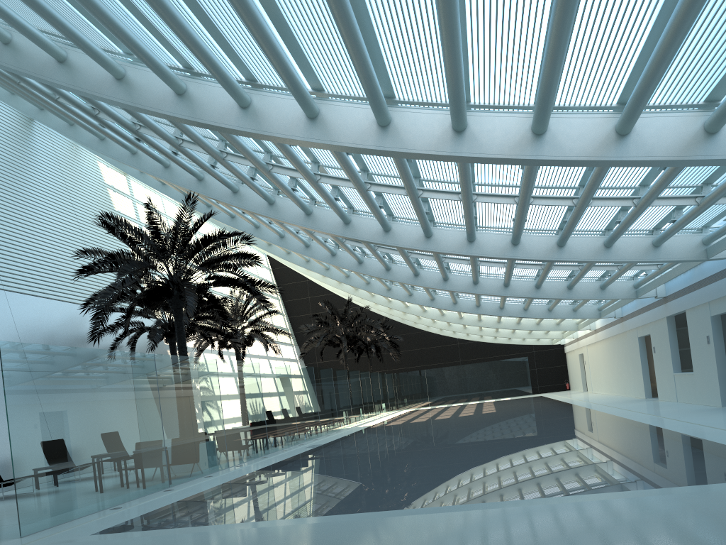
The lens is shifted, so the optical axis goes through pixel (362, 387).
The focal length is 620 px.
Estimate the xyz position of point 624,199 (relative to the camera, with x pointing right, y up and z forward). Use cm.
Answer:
(437, 313, 1031)

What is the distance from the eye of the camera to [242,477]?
1287cm

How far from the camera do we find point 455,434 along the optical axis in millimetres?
17243

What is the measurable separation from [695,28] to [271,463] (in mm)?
24574

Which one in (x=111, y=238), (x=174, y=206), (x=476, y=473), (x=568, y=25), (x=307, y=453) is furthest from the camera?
(x=174, y=206)

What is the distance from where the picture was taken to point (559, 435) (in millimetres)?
13636

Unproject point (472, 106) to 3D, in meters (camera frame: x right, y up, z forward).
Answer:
(1.37, 3.51, 7.71)

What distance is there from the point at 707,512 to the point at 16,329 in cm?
1857

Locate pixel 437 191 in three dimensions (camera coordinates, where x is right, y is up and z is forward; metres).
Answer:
(1.32, 3.46, 10.89)

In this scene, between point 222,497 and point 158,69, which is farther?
point 222,497

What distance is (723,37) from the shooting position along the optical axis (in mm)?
22487

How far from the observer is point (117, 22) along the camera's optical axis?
678 cm

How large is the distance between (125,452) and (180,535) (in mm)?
4270

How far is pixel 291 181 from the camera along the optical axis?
510 inches

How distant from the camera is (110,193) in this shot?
2658 centimetres

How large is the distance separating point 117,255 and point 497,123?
380 inches

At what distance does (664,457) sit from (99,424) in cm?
874

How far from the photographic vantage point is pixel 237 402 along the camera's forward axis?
15827 mm

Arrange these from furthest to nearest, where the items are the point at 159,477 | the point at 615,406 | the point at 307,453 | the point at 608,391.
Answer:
the point at 608,391 → the point at 615,406 → the point at 307,453 → the point at 159,477

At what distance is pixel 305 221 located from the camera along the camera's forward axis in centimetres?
1442

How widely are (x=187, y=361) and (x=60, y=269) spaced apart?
35.4 ft

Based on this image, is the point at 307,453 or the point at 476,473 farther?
the point at 307,453

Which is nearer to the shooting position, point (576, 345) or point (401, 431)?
point (401, 431)
